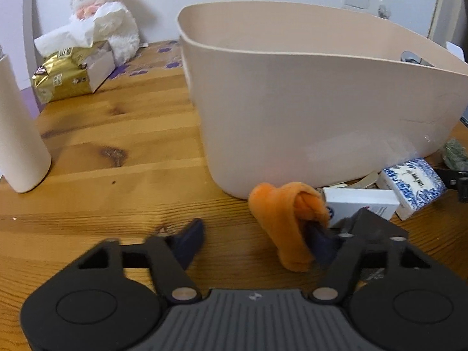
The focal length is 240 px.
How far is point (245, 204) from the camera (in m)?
0.181
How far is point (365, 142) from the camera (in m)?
0.155
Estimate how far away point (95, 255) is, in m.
0.075
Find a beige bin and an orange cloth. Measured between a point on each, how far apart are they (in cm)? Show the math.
Beige bin: at (305, 93), depth: about 10.8 cm
Orange cloth: at (280, 209), depth: about 12.1 cm
Offset in the image plane: about 5.8 cm
Depth offset = 12.1 - 10.8 = 1.3 cm
Straight-line distance = sqrt(offset in the image plane^2 + depth offset^2) = sqrt(5.8^2 + 1.3^2) = 5.9 cm
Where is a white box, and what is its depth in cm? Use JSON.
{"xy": [345, 201], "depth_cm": 14.7}
